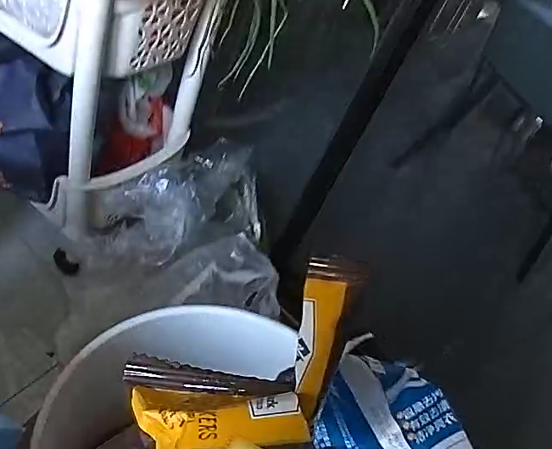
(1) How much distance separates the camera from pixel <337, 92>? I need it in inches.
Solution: 26.0in
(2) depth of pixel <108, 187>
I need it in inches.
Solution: 27.6in
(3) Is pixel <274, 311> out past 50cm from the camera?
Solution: Yes
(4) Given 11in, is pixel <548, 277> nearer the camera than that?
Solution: No
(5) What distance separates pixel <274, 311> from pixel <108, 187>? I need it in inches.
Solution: 11.5in
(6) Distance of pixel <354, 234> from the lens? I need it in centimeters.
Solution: 76.8cm
